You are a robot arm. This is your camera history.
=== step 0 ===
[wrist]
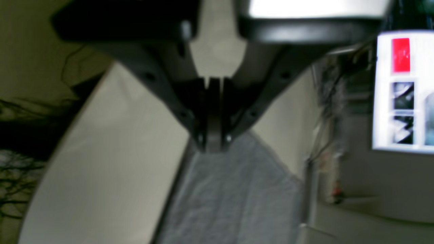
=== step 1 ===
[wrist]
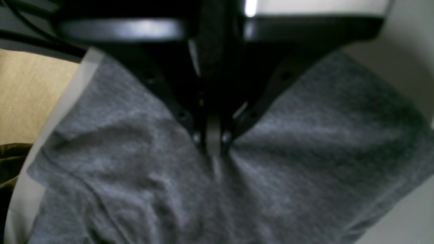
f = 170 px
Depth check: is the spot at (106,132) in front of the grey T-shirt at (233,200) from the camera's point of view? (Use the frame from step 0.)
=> Yes
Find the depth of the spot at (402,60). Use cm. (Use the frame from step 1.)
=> The spot at (402,60) sits about 10.3cm away.
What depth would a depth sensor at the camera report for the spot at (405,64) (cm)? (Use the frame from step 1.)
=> Somewhere near 10.3cm.
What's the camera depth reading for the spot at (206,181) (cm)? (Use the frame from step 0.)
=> 23.4cm from the camera.
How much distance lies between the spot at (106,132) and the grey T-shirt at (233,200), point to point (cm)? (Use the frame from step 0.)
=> The distance is about 21.2cm.
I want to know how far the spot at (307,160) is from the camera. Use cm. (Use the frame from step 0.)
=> Somewhere near 65.8cm.
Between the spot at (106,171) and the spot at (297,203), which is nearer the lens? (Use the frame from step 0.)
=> Should be the spot at (106,171).
